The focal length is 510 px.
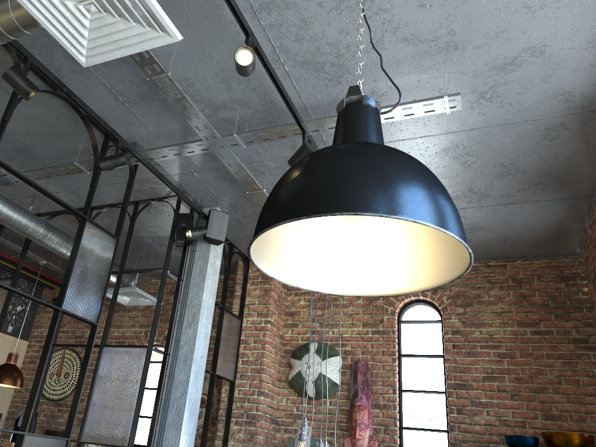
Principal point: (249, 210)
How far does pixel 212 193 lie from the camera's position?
4.13 metres

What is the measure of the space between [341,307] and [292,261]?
378cm

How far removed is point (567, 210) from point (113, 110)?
329cm

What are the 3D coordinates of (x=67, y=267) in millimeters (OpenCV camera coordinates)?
(-1094, 345, 3095)

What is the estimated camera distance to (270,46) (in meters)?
2.63

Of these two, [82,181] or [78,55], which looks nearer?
[78,55]

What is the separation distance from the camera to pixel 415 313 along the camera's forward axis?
4867 millimetres

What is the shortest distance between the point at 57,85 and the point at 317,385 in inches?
134

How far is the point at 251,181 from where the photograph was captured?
12.8 ft

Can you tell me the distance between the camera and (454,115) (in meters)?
2.95

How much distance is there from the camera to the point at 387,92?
9.31ft

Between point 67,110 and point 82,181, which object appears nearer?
point 67,110

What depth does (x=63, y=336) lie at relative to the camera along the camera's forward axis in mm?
6425

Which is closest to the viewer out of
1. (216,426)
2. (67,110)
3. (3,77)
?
(3,77)

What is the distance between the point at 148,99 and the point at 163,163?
0.74 metres

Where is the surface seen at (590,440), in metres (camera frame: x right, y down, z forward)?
(2.36, 1.59, 3.54)

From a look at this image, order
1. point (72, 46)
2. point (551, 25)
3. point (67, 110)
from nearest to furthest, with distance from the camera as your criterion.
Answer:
point (72, 46) < point (551, 25) < point (67, 110)

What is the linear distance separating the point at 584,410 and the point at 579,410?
0.03 metres

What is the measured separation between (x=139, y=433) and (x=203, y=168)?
330 centimetres

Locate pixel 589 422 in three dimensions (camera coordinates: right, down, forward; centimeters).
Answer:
(256, 160, 385)

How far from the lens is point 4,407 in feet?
20.4

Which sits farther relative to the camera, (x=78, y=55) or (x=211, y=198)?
(x=211, y=198)

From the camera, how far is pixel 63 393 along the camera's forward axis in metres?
5.98
